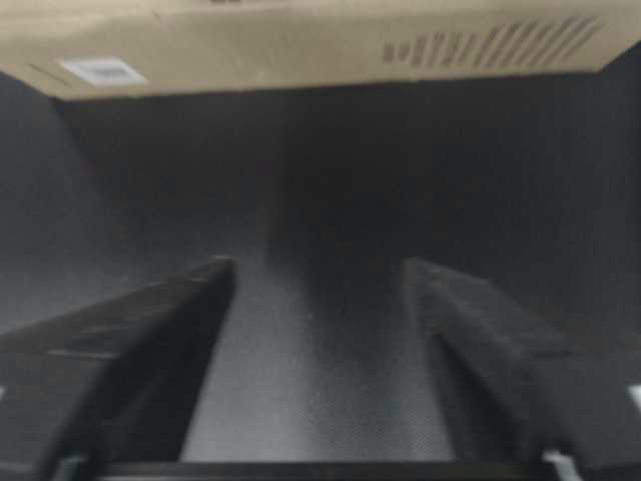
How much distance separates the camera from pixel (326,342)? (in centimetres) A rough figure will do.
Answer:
23 centimetres.
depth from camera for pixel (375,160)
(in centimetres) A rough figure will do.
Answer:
23 centimetres.
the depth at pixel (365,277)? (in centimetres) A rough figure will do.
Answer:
23 centimetres.
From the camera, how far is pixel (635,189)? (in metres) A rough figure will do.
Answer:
0.22 metres.
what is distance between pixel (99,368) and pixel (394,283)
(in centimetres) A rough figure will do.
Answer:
15 centimetres.
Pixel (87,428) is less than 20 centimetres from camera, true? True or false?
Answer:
True.
